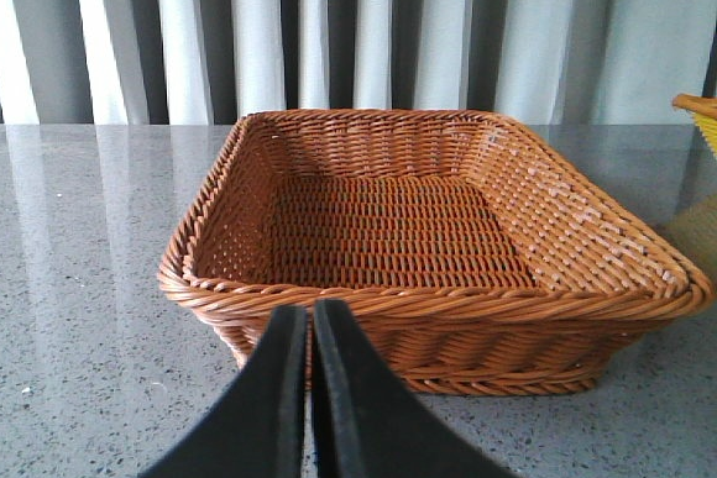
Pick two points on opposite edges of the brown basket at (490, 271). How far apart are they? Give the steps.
True size ≈ 24.4 cm
Edges: (169, 247), (682, 256)
Apparent size = sqrt((682 - 169)^2 + (256 - 247)^2) = 513 px
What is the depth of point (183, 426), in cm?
28.0
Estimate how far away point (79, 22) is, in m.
0.752
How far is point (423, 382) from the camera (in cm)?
29.8
